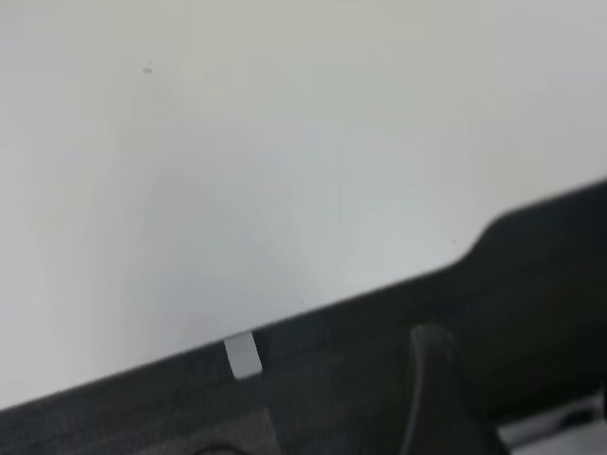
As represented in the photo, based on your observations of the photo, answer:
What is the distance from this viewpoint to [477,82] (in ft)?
1.62

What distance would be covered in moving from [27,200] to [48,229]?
0.03m

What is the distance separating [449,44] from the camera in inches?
19.75

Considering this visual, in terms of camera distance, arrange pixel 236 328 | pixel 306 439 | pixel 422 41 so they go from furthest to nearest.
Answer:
1. pixel 306 439
2. pixel 422 41
3. pixel 236 328

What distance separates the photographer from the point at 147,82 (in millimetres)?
503

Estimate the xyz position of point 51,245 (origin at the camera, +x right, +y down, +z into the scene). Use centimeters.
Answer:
(-20.9, 0.9, 47.5)

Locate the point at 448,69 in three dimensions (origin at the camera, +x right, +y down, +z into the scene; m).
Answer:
(0.117, -0.140, 0.497)

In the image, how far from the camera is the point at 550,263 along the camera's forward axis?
1239mm

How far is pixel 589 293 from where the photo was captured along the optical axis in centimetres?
122.7

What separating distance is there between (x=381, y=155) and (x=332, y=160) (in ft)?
0.14

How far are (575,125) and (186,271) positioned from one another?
1.113 ft

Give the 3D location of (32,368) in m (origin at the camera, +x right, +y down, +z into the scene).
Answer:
(-0.214, 0.104, 0.454)

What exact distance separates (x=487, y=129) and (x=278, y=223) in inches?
7.49

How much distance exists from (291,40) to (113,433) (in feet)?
3.18

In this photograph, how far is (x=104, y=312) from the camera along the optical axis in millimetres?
461

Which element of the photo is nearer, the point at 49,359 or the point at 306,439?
the point at 49,359

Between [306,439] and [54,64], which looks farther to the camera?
[306,439]

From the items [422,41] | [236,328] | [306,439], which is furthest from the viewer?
[306,439]

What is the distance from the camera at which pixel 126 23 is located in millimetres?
515

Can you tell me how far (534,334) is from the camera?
1.22m

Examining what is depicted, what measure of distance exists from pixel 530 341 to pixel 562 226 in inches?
10.14

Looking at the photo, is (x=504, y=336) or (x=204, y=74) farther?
(x=504, y=336)

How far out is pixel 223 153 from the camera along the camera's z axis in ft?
1.60
